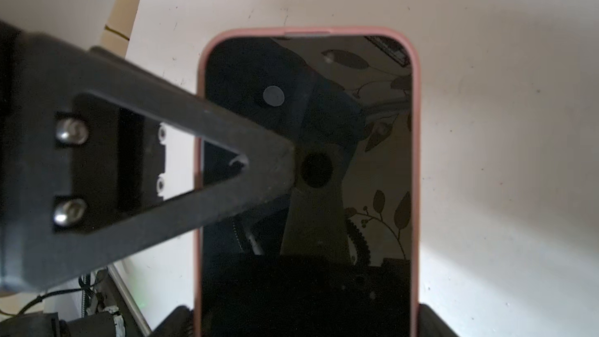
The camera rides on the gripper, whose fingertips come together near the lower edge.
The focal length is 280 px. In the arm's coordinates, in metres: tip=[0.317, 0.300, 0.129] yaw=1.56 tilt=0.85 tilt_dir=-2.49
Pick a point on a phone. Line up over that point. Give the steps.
Phone: at (324, 223)
Going straight down, the gripper lands at: (297, 321)
Gap right in the image: about 0.012 m
Gap up in the image: about 0.031 m
Image right, in the arm's axes = (cos(yaw), sin(yaw)) = (cos(1.56), sin(1.56)) = (0.011, 1.000)
Image up, in the arm's axes = (-sin(yaw), cos(yaw)) = (-1.000, 0.011)
Move = gap right * image right + gap up * image up = 0.012 * (0.011, 1.000) + 0.031 * (-1.000, 0.011) = (-0.031, 0.012) m
Goal = tip + move = (0.317, 0.300) + (-0.031, 0.012) = (0.286, 0.312) m
Distance to move = sqrt((-0.031)^2 + 0.012^2) = 0.033 m
Lined up already (within 0.02 m)? 0.033 >= 0.02, so no
